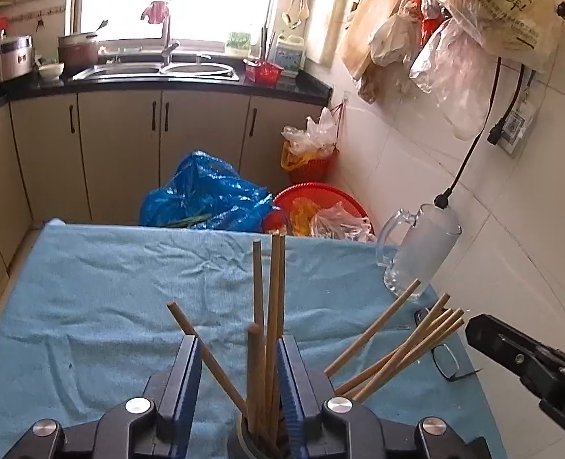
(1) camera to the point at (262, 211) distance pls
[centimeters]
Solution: 72.6 centimeters
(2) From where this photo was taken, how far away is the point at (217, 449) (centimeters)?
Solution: 25.4 centimeters
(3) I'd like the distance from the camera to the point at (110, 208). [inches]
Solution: 54.5 inches
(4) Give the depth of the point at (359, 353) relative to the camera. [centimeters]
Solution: 39.4 centimeters
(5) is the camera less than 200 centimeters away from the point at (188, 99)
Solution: yes
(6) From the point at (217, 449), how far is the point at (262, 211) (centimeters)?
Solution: 53.7 centimeters
